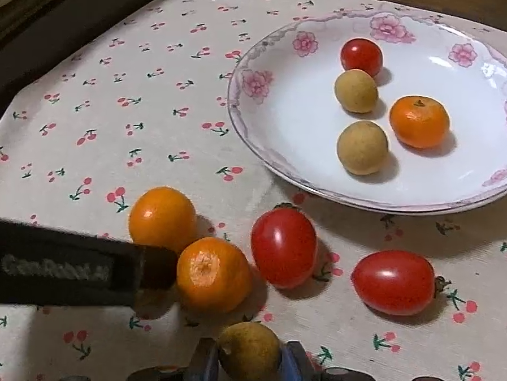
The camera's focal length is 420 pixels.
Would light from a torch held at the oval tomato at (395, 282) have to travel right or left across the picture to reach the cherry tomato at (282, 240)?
left
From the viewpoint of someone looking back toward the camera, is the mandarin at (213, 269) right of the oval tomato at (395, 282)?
yes
